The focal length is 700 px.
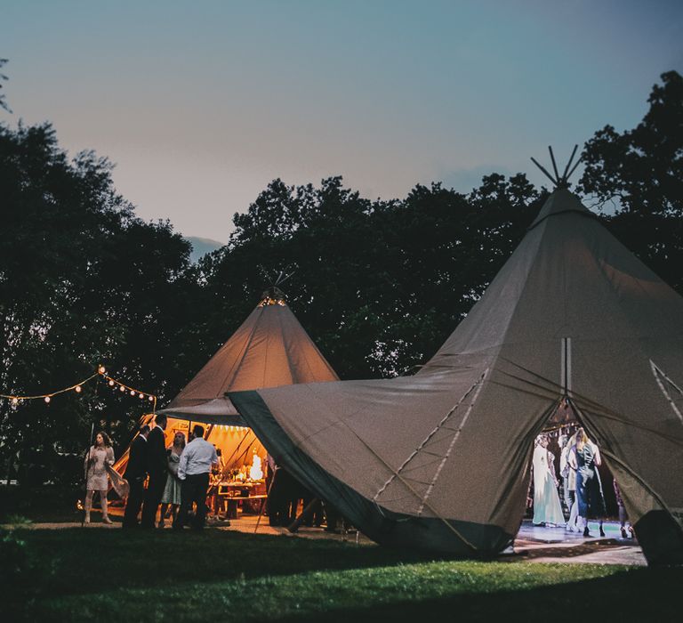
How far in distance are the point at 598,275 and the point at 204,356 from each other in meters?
19.7

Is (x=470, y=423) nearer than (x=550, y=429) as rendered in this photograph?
Yes

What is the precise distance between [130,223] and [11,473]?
12035 millimetres

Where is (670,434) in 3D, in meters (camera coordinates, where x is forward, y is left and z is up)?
(8.29, -3.90, -1.46)

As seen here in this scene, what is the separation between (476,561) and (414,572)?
1.37 m

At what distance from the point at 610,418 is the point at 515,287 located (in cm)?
270

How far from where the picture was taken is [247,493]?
664 inches

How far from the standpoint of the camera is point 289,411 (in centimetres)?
966

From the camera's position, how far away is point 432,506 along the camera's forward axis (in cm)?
825

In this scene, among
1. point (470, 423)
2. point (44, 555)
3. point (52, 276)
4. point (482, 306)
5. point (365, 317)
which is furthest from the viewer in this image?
point (365, 317)

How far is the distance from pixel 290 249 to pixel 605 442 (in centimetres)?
2383

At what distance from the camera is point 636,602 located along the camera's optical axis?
17.8 ft

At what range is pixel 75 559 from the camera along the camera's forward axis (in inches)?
281

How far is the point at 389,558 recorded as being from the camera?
778cm

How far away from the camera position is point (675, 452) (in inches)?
320

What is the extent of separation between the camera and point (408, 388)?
32.1 feet

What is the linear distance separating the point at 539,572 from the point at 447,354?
4.06 metres

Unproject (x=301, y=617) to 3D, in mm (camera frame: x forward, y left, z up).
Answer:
(4660, 263, -2032)

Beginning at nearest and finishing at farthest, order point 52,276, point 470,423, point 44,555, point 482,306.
1. point 44,555
2. point 470,423
3. point 482,306
4. point 52,276

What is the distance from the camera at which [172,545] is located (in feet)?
28.7

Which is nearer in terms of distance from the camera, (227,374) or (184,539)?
(184,539)

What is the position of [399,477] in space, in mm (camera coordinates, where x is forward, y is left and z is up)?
(8648, -719, -2047)
